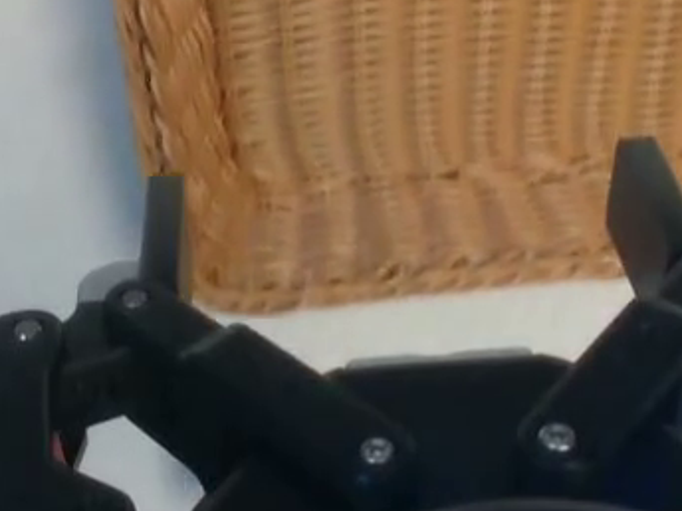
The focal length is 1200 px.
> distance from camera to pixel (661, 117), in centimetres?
54.5
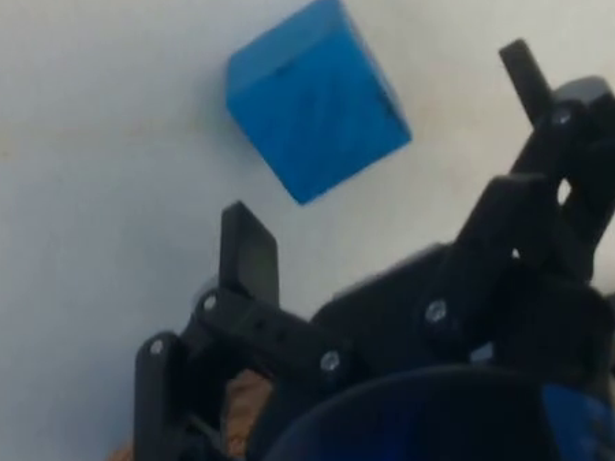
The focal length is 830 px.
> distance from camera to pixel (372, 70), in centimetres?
27.9
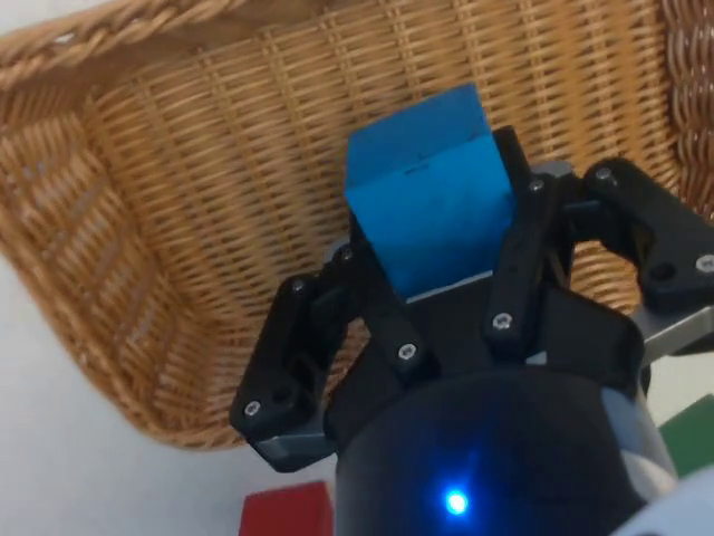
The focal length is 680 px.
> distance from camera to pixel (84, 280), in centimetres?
28.2
